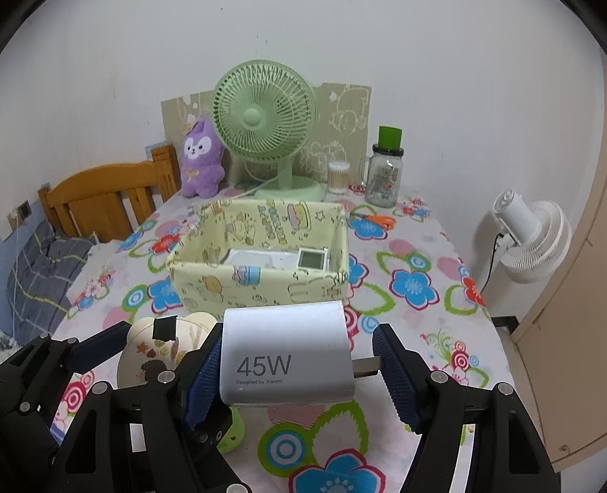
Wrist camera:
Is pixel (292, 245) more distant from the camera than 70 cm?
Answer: no
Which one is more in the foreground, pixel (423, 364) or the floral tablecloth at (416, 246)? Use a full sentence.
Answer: Between pixel (423, 364) and the floral tablecloth at (416, 246), the one more in the foreground is pixel (423, 364).
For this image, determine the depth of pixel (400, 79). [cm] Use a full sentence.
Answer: The distance from the camera to pixel (400, 79) is 49.0 cm.
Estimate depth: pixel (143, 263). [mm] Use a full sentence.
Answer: Seen from the camera, pixel (143, 263) lies at a depth of 390 mm.
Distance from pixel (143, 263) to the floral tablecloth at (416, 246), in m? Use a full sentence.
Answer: The 3D distance between the floral tablecloth at (416, 246) and pixel (143, 263) comes to 0.514 m.
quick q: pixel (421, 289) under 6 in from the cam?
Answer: no
